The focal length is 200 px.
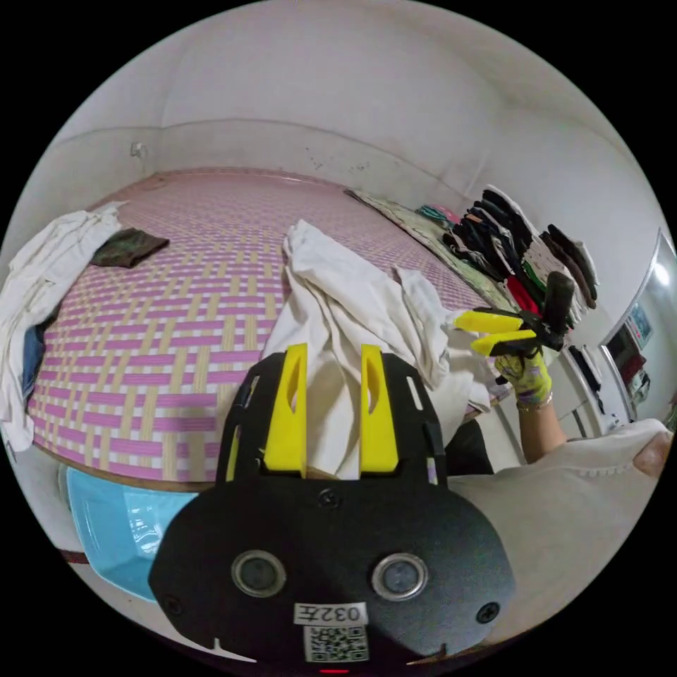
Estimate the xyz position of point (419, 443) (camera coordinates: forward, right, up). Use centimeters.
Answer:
(6.7, 3.0, -3.7)

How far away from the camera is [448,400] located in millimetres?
260

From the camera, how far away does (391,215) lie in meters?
1.190

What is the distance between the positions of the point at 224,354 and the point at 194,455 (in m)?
0.114

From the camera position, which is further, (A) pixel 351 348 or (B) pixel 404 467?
(A) pixel 351 348

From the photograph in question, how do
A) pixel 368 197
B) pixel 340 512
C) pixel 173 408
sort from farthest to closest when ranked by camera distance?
1. pixel 368 197
2. pixel 173 408
3. pixel 340 512

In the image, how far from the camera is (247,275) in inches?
12.14

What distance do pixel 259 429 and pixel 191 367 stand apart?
173 millimetres

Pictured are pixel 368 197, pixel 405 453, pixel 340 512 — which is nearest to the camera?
pixel 340 512

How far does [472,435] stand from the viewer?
1.743 feet

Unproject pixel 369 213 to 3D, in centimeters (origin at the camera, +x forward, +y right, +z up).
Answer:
(114.5, 19.7, 87.6)

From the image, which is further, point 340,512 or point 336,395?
point 336,395

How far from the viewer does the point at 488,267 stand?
2.803 ft

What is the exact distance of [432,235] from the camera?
107.5 centimetres

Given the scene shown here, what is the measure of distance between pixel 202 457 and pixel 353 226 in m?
0.887

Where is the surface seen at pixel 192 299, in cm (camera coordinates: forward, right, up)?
(23.8, -21.6, 6.7)

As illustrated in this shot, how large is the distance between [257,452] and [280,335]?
19.1 centimetres

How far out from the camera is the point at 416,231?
3.389 feet

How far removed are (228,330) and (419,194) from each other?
2390mm

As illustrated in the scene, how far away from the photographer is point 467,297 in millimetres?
632

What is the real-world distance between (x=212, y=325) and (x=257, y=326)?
60mm

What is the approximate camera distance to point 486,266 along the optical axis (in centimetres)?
85.2

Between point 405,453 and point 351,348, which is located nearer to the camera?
point 405,453
